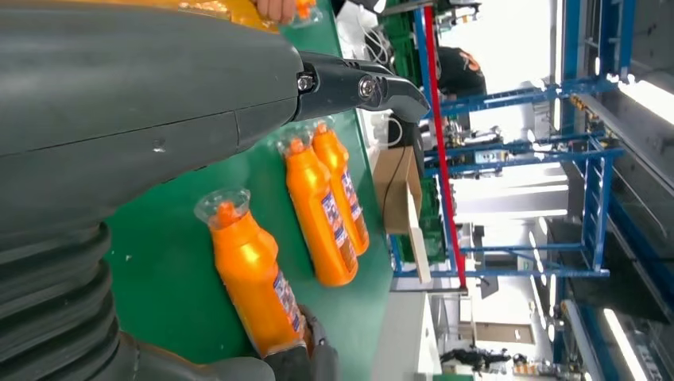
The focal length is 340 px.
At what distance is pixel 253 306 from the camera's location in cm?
38.2

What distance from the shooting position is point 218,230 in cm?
36.2

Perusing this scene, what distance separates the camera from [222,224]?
35.9 centimetres
